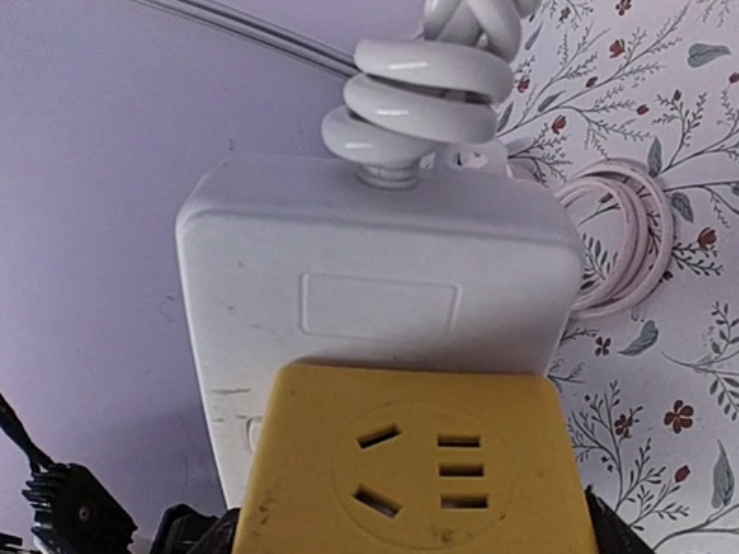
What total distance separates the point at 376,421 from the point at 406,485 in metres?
0.014

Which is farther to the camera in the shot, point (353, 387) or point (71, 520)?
point (71, 520)

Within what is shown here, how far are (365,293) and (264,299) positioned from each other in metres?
0.019

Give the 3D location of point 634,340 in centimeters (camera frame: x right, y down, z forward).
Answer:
(14.6, 3.6, 25.8)

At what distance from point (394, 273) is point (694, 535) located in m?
0.218

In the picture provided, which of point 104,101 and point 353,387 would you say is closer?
point 353,387

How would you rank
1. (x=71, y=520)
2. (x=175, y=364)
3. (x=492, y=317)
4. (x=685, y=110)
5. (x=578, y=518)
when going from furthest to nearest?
(x=175, y=364) > (x=685, y=110) > (x=71, y=520) > (x=492, y=317) > (x=578, y=518)

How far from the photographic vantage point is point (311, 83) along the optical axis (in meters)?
0.813

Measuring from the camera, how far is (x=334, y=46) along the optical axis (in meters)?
0.783

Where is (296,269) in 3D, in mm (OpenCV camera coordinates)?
(-13, -1, 91)

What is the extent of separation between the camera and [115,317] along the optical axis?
66.8 cm

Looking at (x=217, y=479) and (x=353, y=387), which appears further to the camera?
(x=217, y=479)

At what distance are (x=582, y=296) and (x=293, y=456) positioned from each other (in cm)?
25.1

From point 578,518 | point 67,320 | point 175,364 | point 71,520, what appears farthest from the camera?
point 175,364

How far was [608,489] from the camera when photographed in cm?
24.5

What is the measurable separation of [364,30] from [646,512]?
72.3cm

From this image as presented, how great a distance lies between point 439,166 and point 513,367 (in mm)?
43

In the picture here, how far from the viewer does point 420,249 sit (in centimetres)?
8.7

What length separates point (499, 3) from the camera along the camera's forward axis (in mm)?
75

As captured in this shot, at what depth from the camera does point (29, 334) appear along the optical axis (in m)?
0.610

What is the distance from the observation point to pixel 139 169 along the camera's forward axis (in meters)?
0.689

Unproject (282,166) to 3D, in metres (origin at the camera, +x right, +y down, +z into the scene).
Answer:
(-0.017, -0.021, 0.097)

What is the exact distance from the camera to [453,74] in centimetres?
7.6
